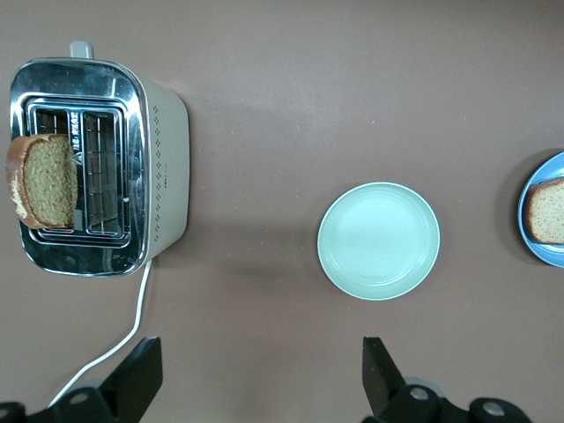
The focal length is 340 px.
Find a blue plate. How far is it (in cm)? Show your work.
Location: (379, 240)
Edges: (335, 284), (421, 198)
Apparent size = √((421 - 335)² + (284 - 198)²) = 122 px
Actual size ≈ 19.8 cm
Distance = focal length · actual size / apparent size = 340 · 19.8 / 122 = 55.2 cm
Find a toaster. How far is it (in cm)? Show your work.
Location: (124, 123)
Edges: (96, 60), (105, 276)
Apparent size = √((105 - 96)² + (276 - 60)²) = 216 px
Actual size ≈ 24.3 cm
Distance = focal length · actual size / apparent size = 340 · 24.3 / 216 = 38.2 cm
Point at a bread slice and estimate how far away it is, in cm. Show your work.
Location: (40, 166)
Edges: (38, 134), (46, 227)
Apparent size = √((46 - 38)² + (227 - 134)²) = 93 px
Actual size ≈ 10.0 cm
Distance = focal length · actual size / apparent size = 340 · 10.0 / 93 = 36.6 cm
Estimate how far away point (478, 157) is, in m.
0.552
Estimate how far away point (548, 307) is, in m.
0.593
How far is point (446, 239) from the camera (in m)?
0.576
